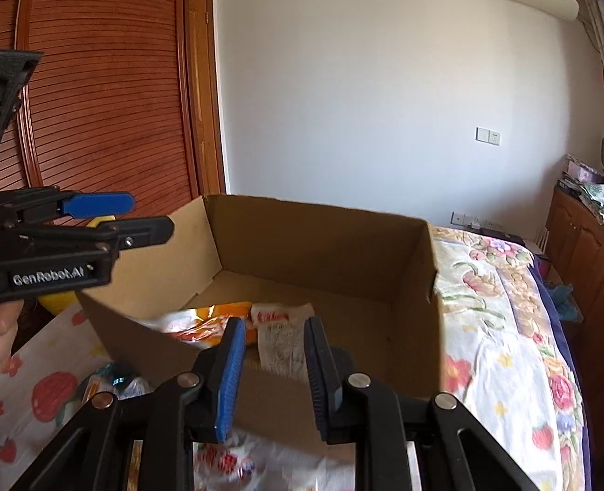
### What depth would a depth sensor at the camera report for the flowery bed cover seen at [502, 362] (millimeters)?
The flowery bed cover seen at [502, 362] sits 249 mm from the camera.

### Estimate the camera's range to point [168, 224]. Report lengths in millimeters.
Along the camera's viewing axis, point [168, 224] is 163 mm out.

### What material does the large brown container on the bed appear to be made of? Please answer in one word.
Cardboard

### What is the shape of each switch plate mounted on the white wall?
Square or nearly square

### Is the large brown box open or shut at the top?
Open at the top

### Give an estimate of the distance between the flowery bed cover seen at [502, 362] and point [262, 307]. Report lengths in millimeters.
The flowery bed cover seen at [502, 362] and point [262, 307] are 294 mm apart.

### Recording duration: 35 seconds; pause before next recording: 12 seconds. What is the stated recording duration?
35 seconds

